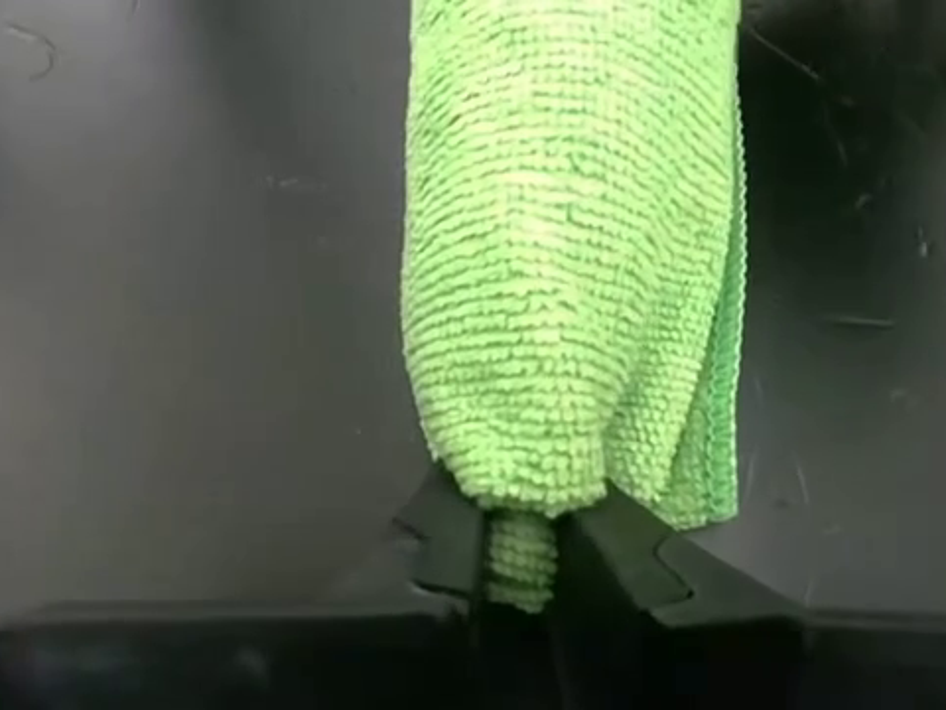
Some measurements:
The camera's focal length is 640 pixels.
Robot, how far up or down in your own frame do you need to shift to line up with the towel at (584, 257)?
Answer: 3.7 cm up in the tool frame.
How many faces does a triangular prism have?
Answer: A triangular prism has five faces.
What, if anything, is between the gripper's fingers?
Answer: Part of a green, textured cloth is between the gripper's fingers.
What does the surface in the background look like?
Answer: A dark, scuffed, smooth surface
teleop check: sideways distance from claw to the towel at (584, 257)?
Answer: Something like 0.7 cm right.
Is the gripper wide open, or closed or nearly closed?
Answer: Nearly closed
